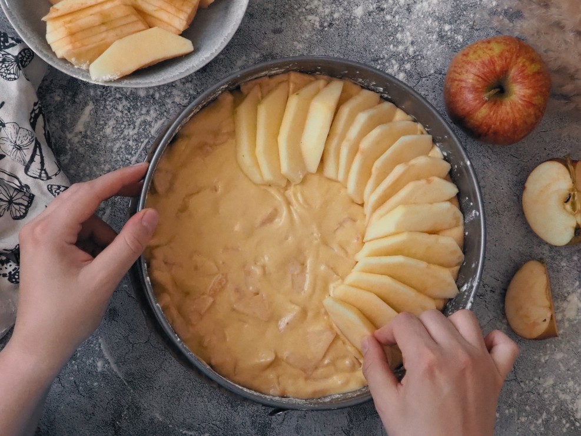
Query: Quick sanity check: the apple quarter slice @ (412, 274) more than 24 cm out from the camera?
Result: Yes.
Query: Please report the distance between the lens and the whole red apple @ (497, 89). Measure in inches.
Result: 23.9 in.
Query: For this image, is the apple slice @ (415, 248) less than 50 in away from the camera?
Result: Yes.
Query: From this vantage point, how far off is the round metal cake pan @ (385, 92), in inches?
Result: 24.1 in.
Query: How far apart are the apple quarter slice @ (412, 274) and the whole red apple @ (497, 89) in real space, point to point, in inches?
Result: 6.1 in.
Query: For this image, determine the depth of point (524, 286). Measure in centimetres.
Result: 63.5 cm.
